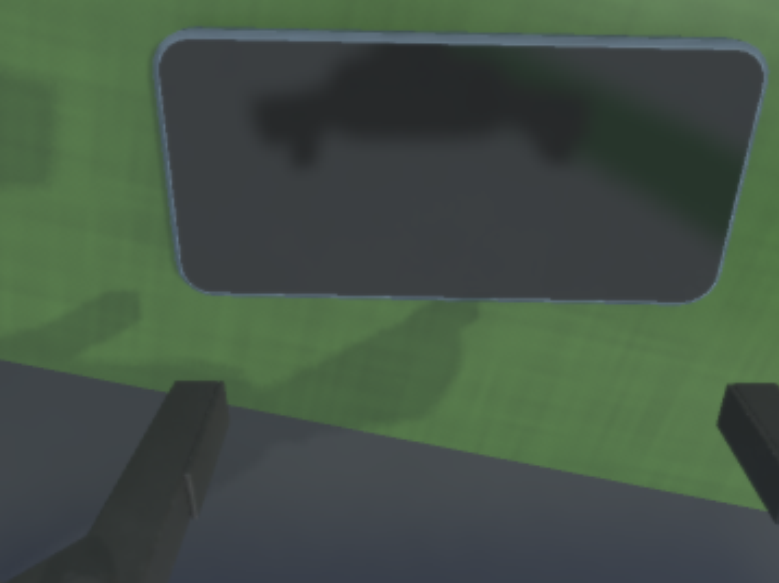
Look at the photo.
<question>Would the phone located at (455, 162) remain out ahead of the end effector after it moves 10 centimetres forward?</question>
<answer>No.</answer>
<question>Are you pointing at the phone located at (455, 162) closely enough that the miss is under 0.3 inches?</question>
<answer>No.</answer>
